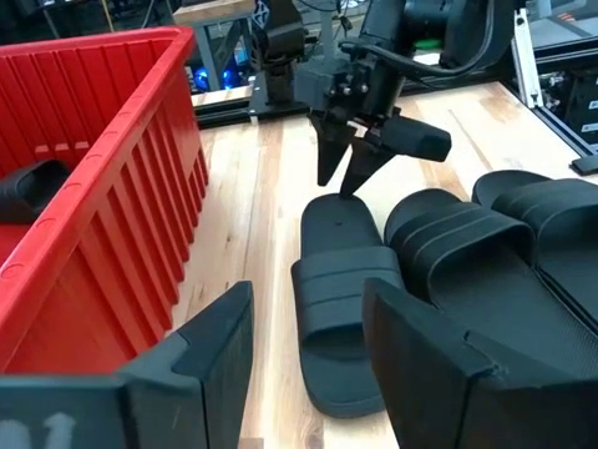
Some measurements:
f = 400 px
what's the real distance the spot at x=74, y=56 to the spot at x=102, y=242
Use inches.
Approx. 15 inches
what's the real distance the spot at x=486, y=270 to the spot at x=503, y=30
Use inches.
Approx. 8 inches
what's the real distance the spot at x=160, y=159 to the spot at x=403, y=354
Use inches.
Approx. 13 inches
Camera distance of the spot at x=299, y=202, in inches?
Approx. 20 inches
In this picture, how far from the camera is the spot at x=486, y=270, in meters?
Approx. 0.35 meters
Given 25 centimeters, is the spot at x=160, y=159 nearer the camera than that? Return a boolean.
False
